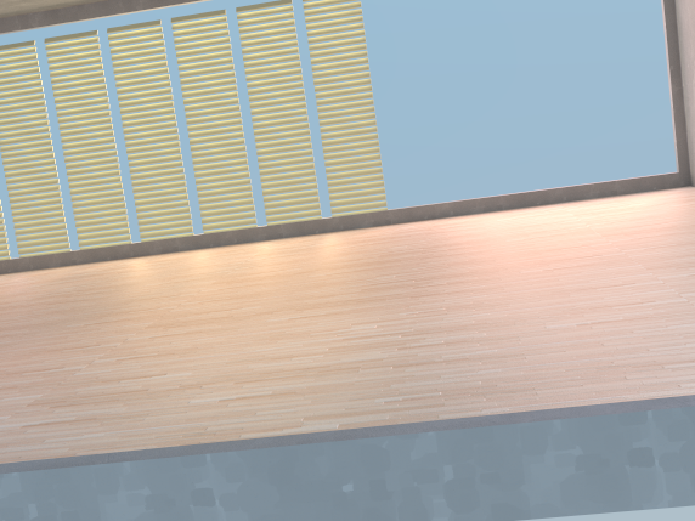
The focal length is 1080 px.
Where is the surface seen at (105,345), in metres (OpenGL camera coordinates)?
(-1.22, -0.43, -5.37)

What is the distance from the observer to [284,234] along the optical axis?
10.4 meters

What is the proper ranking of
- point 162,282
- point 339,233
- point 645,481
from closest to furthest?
1. point 645,481
2. point 162,282
3. point 339,233

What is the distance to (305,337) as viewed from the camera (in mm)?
4851

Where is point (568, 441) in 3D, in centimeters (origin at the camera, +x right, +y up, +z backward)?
(51, -42, -253)

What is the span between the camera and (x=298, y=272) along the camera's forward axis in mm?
7390

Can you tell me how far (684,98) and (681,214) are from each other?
243 centimetres

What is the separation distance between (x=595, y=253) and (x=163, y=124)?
5.38m

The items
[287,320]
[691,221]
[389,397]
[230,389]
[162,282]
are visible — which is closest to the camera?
[389,397]

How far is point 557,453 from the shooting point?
253cm

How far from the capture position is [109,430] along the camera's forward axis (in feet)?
11.7

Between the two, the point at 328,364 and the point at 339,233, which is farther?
the point at 339,233

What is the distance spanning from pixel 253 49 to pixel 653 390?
768cm

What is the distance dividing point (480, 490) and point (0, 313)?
18.0 feet

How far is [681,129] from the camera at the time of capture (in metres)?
9.95

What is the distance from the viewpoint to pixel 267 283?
7.01 metres

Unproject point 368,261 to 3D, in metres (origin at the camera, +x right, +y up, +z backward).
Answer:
(0.15, -0.01, -7.48)

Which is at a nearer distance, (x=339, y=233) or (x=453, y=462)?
(x=453, y=462)

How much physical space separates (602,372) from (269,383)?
122cm

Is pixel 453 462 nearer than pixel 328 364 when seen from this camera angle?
Yes

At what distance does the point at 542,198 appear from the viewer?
10.1 m

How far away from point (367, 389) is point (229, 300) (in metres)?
2.87

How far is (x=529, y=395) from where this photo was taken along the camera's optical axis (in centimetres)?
332
